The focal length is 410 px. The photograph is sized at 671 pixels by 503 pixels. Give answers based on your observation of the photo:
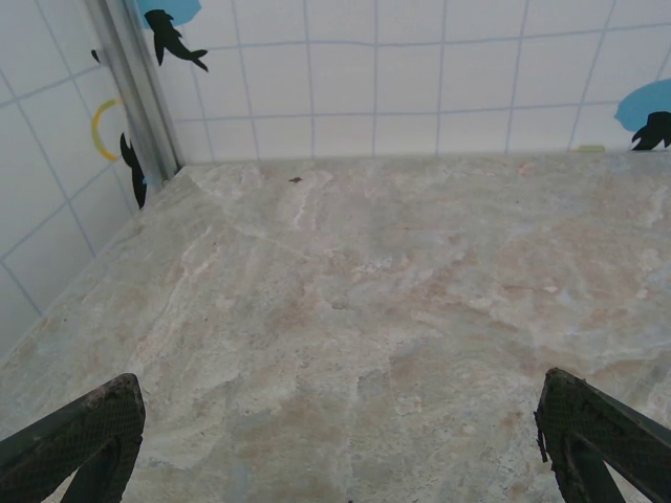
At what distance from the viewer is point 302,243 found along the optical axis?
342mm

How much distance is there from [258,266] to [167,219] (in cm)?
13.0

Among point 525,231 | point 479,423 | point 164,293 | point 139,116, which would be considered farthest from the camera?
point 139,116

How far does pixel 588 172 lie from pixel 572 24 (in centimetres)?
14.7

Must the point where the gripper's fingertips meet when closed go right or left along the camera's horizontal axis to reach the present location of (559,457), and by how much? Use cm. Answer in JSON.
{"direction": "right", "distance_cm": 4.6}

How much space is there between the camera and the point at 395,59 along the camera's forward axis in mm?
437

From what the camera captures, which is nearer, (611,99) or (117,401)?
(117,401)

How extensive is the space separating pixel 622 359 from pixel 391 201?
8.57 inches

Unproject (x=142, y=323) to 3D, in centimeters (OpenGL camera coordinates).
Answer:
(-13.3, -4.8, -28.2)

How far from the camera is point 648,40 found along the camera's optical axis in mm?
400

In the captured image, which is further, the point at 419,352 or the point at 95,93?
the point at 95,93

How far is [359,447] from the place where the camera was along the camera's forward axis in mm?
199

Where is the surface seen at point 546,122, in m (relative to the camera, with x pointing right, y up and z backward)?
(0.238, 0.147, -0.457)

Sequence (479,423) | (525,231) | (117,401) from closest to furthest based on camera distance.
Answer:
(117,401) < (479,423) < (525,231)

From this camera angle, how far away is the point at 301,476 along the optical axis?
191 mm

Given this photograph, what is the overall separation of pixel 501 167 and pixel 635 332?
22.4 cm

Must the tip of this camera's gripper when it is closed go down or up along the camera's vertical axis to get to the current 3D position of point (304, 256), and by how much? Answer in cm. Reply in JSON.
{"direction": "up", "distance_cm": 3.1}

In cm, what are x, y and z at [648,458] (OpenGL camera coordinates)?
(4.8, -3.1, -6.2)

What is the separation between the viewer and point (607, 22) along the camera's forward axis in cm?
39.5

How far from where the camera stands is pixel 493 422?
203mm

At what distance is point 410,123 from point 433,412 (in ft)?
1.17

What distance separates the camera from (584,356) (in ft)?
0.75

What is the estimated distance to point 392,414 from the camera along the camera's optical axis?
0.21 m

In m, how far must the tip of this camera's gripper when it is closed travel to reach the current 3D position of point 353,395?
0.13

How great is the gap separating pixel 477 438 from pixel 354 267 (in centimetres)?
14.8

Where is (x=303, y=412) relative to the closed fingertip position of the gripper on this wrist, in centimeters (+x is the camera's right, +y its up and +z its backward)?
(-1.8, -5.1, -12.1)

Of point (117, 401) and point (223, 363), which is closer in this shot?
point (117, 401)
